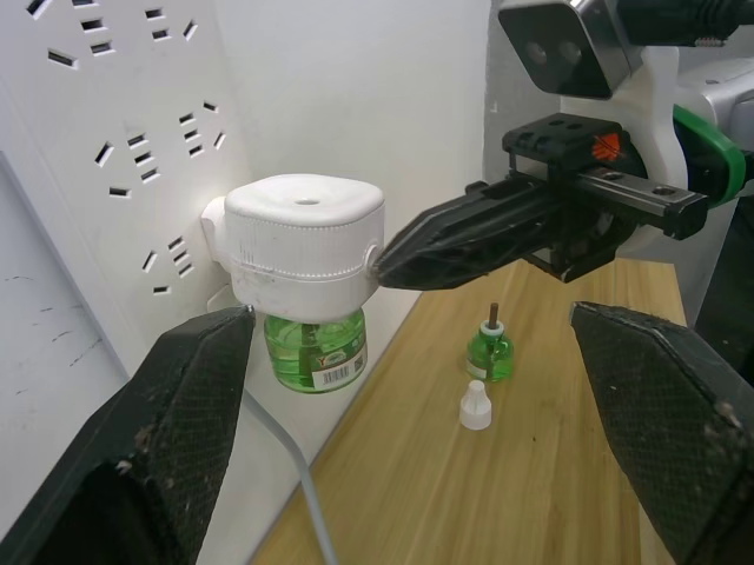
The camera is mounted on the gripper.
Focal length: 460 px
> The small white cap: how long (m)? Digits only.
0.042
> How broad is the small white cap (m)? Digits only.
0.024
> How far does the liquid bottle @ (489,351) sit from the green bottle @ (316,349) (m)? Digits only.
0.262
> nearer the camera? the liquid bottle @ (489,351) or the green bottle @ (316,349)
green bottle
